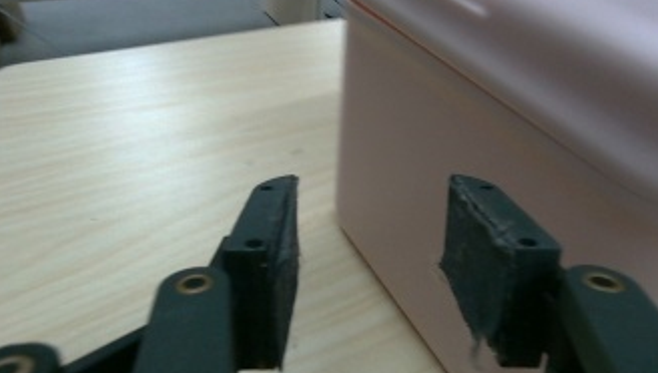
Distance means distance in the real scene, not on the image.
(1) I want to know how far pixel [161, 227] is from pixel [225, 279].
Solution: Around 189 mm
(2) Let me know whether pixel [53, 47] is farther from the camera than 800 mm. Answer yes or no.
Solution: Yes
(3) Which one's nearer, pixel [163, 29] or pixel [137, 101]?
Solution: Pixel [137, 101]
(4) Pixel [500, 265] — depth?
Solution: Around 74 mm
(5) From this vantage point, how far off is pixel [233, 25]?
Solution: Around 2059 mm
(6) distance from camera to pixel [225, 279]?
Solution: Around 70 mm
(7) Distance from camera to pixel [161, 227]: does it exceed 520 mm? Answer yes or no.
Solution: No
